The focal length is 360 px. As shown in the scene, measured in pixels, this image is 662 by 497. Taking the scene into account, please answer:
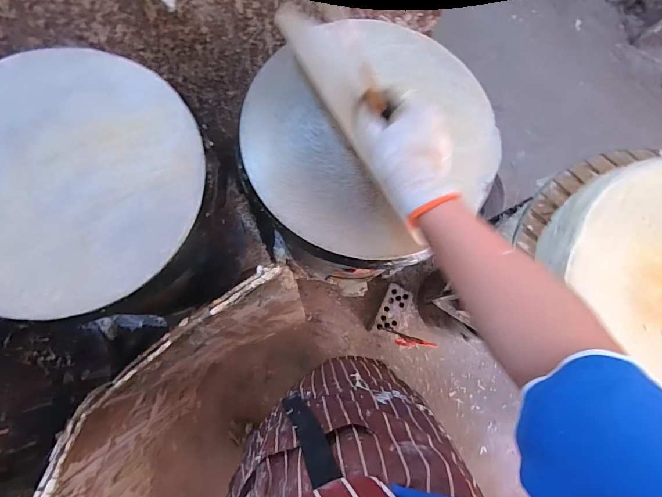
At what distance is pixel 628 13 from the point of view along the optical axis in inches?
70.11

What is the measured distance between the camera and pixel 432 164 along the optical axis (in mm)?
337

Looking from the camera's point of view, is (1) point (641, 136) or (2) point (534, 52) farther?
(2) point (534, 52)

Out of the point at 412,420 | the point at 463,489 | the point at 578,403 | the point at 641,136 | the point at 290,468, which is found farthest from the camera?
the point at 641,136

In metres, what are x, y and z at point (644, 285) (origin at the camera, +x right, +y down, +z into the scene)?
(0.444, 0.054, 0.506)

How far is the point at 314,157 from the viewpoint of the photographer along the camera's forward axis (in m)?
0.527

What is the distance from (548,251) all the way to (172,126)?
0.581 m

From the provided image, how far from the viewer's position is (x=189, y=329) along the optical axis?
577 millimetres

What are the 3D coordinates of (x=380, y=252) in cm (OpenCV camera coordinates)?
(7.0, 0.7, 51.0)

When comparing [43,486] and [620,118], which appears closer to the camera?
[43,486]

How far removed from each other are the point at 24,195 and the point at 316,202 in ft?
1.252

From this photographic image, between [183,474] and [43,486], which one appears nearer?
[43,486]

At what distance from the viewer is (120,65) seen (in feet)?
1.757

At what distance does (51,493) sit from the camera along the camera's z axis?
20.24 inches

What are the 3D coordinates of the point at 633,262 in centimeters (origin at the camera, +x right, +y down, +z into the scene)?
(42.7, 2.1, 50.6)

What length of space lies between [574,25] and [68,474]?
2.409 meters

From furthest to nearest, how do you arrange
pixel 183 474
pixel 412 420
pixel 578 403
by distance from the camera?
1. pixel 183 474
2. pixel 412 420
3. pixel 578 403

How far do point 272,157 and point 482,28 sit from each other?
1.834 m

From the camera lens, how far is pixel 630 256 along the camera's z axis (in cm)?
50.6

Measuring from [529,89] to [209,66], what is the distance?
5.429ft

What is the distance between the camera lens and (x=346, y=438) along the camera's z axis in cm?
41.9

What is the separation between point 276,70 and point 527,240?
0.472m

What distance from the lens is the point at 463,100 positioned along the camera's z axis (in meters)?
0.579
